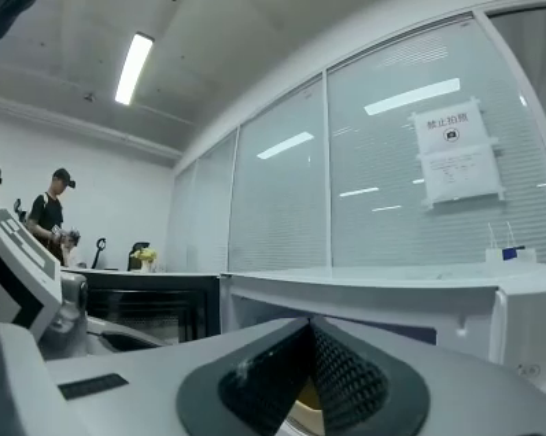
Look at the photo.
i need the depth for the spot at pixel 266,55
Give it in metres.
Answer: Estimated at 1.984 metres.
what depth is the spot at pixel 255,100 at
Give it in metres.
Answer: Somewhere near 1.904 metres.
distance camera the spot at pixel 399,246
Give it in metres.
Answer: I'd estimate 0.791 metres.
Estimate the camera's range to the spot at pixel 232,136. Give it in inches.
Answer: I'd estimate 83.1 inches.
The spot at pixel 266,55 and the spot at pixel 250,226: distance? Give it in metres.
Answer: 1.905 metres or so.
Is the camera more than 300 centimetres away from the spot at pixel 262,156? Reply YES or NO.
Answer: NO
